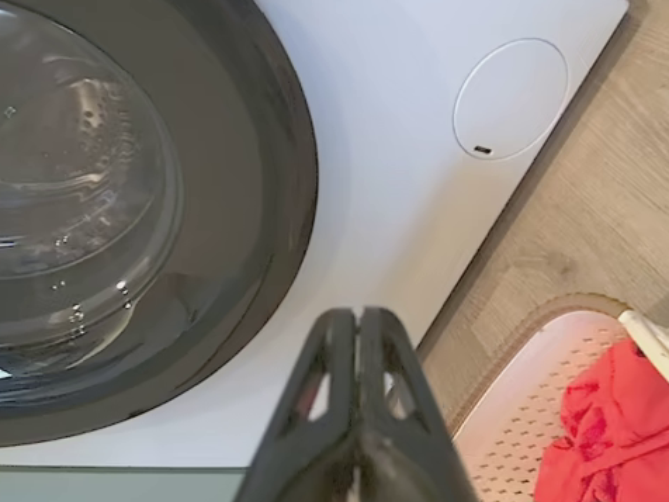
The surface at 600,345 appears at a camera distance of 461 mm.
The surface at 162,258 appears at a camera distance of 575 mm.
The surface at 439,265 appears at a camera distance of 688 mm.
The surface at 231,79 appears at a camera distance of 468 mm.
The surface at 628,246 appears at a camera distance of 575 mm.
